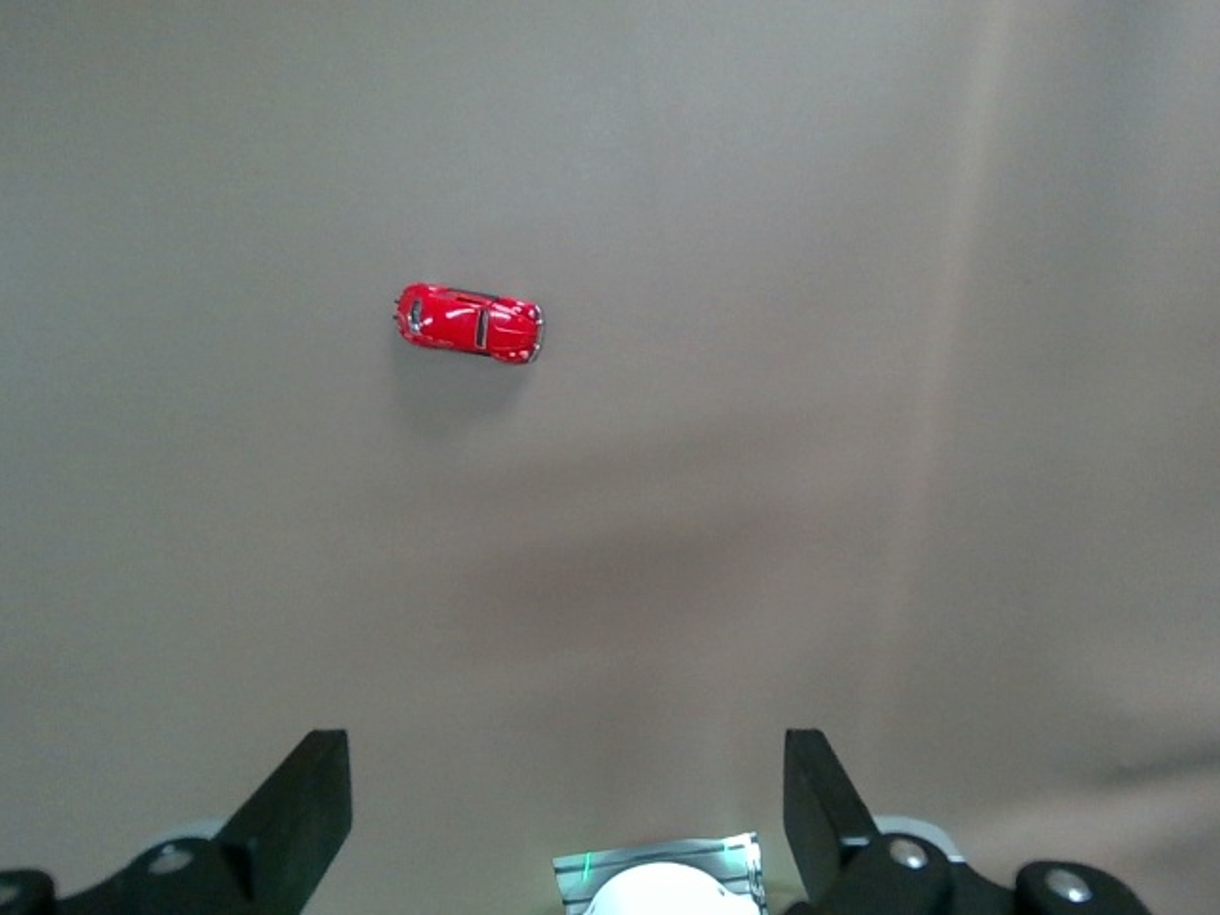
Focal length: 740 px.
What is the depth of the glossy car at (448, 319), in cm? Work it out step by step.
True size ~ 10.8 cm
Edge pixels: (397, 310), (542, 336)
Size in pixels = sqrt((542 - 397)**2 + (336 - 310)**2) = 147 px
Depth = focal length * true size / size in pixels = 740 * 10.8 / 147 = 54.4 cm
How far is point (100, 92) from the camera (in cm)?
53.6
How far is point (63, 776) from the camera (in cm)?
67.0
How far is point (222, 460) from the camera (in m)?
0.60
